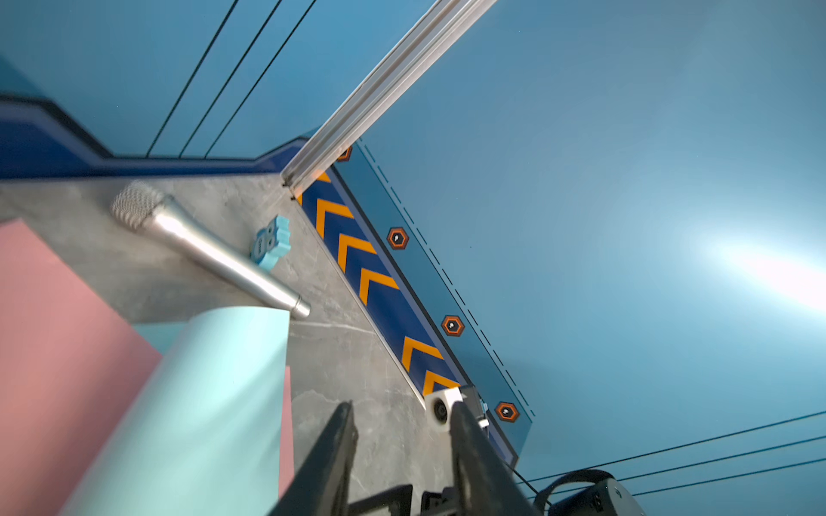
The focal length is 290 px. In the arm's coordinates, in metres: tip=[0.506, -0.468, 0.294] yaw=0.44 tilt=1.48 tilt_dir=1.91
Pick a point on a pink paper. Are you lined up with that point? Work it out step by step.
Pink paper: pixel (78, 364)
Spot straight below the gripper: (269, 480)
Offset right in the picture ≈ -0.090 m
Offset up in the picture ≈ 0.091 m
Picture right, in the arm's axes = (cos(yaw), sin(yaw)) = (cos(0.44), sin(0.44)) = (0.905, 0.426)
Picture up, in the arm's axes = (-sin(yaw), cos(yaw)) = (-0.426, 0.905)
Move = offset right × picture right + offset up × picture up = -0.090 × (0.905, 0.426) + 0.091 × (-0.426, 0.905) = (-0.120, 0.044) m
New position = tip + move = (0.506, -0.468) + (-0.120, 0.044) = (0.386, -0.424) m
Distance to move = √((-0.120)² + 0.044²) = 0.128 m
Lined up (within 0.02 m)? 0.128 ≥ 0.02, so no
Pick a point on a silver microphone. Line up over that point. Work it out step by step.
Silver microphone: pixel (147, 210)
Spot straight below the gripper: (269, 480)
Offset right in the picture ≈ -0.139 m
Offset up in the picture ≈ 0.208 m
Picture right, in the arm's axes = (cos(yaw), sin(yaw)) = (cos(0.44), sin(0.44)) = (0.905, 0.426)
Picture up, in the arm's axes = (-sin(yaw), cos(yaw)) = (-0.426, 0.905)
Move = offset right × picture right + offset up × picture up = -0.139 × (0.905, 0.426) + 0.208 × (-0.426, 0.905) = (-0.214, 0.129) m
New position = tip + move = (0.506, -0.468) + (-0.214, 0.129) = (0.292, -0.339) m
Distance to move = √((-0.214)² + 0.129²) = 0.250 m
Lined up before moving (within 0.02 m)? 0.250 ≥ 0.02, so no
